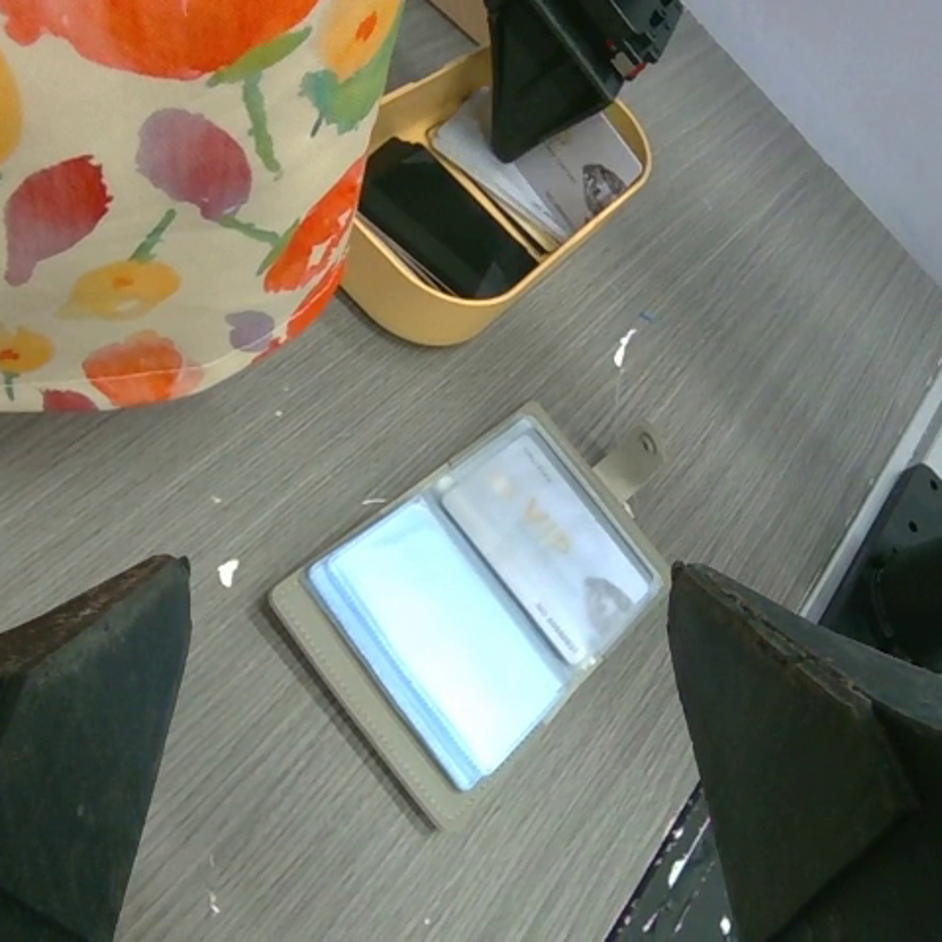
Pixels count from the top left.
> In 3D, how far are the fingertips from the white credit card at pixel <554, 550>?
20.7cm
